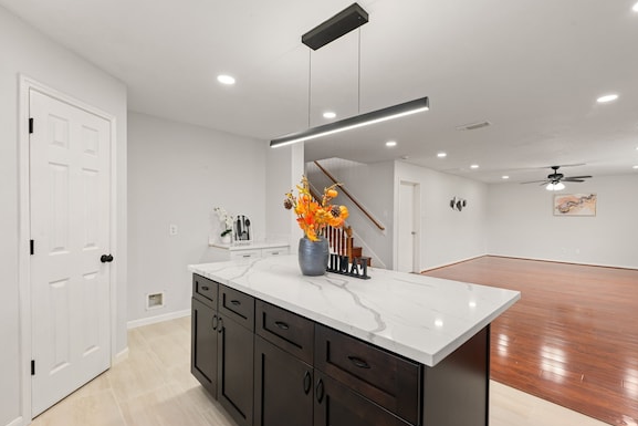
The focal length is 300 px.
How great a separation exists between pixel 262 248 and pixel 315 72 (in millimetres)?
2361

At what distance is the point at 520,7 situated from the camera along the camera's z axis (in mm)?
1667

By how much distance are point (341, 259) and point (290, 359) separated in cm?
81

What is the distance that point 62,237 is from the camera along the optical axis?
2242 millimetres

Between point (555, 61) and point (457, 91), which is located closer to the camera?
point (555, 61)

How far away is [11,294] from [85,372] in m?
0.91

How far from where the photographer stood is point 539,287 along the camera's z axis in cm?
557

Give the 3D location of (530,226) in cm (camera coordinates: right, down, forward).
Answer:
(662, 41, 908)

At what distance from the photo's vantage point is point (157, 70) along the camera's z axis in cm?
258

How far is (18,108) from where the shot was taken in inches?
77.1

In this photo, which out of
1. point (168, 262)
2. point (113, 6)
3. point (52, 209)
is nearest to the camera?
point (113, 6)

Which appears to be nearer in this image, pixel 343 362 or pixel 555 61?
pixel 343 362

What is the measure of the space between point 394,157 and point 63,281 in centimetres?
539

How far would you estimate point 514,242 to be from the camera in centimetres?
942

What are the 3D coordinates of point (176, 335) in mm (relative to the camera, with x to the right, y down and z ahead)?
(-1565, 1354, 3354)

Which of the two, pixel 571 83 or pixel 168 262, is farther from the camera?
pixel 168 262

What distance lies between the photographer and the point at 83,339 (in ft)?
7.88

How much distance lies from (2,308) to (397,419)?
2319 millimetres

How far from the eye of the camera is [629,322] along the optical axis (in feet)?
12.0

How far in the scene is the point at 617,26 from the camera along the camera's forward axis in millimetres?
1773

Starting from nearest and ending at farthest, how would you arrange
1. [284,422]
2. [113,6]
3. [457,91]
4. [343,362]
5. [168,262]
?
[343,362]
[284,422]
[113,6]
[457,91]
[168,262]

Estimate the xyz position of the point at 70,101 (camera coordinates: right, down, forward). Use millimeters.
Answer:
(-1829, -823, 2305)

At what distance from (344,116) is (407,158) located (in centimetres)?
302
